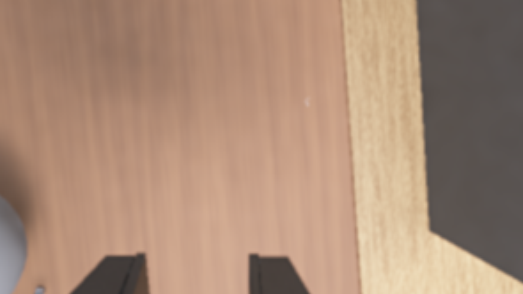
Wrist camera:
Along where the gripper points, the separation between its tips and the spot at pixel (11, 229) is 5.1 centimeters.
Distance from the claw tips to the spot at pixel (169, 277) is estimated at 9.7 centimeters.
